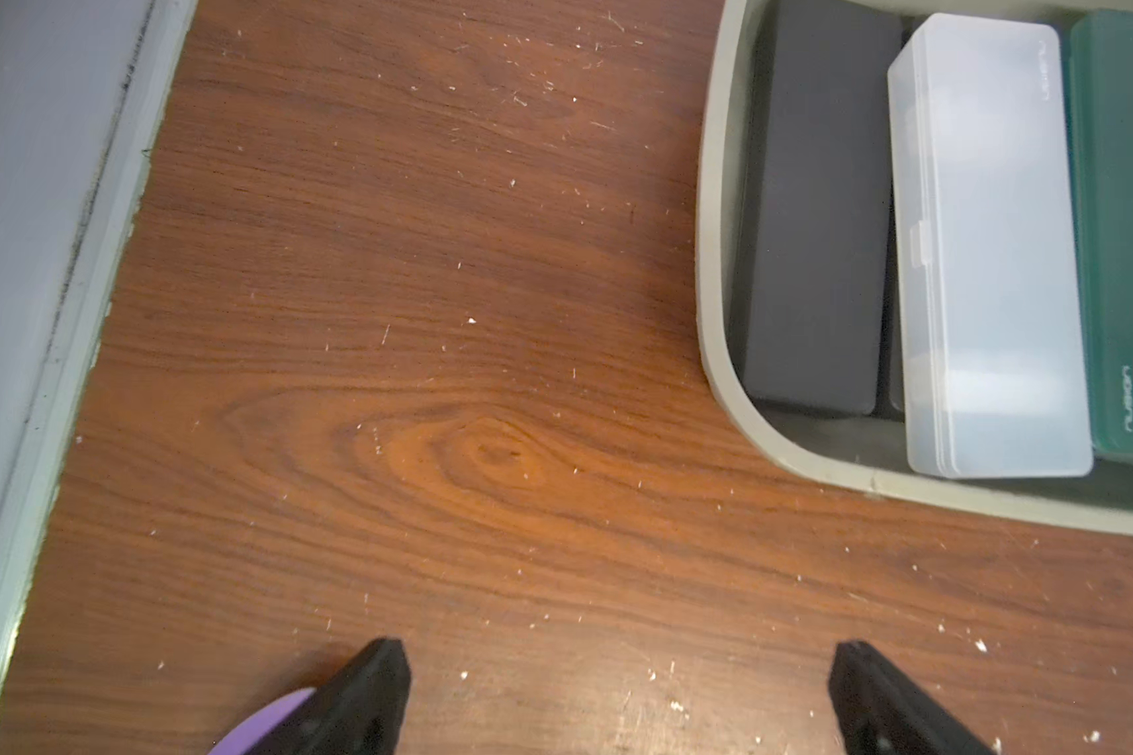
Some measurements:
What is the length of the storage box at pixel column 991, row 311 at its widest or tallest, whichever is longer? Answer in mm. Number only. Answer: 206
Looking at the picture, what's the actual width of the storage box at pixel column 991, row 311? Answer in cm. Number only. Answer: 8.2
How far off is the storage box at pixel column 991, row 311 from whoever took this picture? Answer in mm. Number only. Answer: 203
